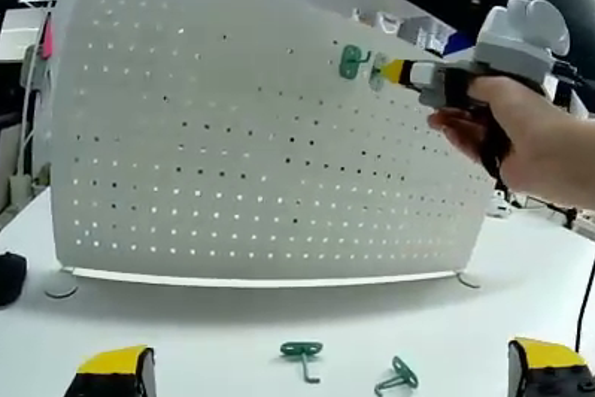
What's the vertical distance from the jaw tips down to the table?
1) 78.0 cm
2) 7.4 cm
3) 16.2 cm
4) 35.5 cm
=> 3) 16.2 cm
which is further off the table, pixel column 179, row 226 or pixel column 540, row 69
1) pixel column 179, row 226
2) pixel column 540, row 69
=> 2) pixel column 540, row 69
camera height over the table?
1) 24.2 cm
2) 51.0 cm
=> 1) 24.2 cm
